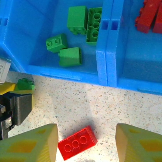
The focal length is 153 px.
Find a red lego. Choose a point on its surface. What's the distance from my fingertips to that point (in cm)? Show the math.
Where the fingertips would meet: at (86, 131), depth ≈ 9.3 cm
Red lego: at (76, 142), depth ≈ 25.6 cm
Ahead = object depth − fingertip depth = 25.6 − 9.3 = 16.3 cm
Right of the fingertips ≈ -1.4 cm
Down from the fingertips ≈ 8.0 cm
Total distance = √(ahead² + right² + down²) = √(16.3² + (-1.4)² + 8.0²) = 18.2 cm
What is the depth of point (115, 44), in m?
0.162
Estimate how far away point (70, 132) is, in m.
0.284
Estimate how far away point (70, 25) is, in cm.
26.6
